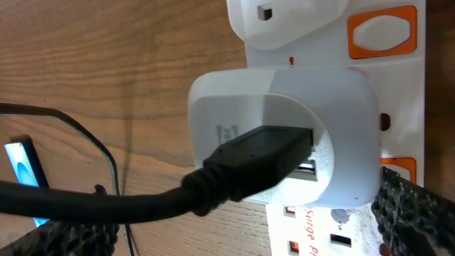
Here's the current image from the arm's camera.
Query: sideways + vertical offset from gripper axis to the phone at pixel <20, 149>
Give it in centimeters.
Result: 27.0 to the left, 11.1 down
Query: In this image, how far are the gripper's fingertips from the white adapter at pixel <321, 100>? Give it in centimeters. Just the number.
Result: 5.0
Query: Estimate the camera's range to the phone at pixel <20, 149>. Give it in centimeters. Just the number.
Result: 32.6
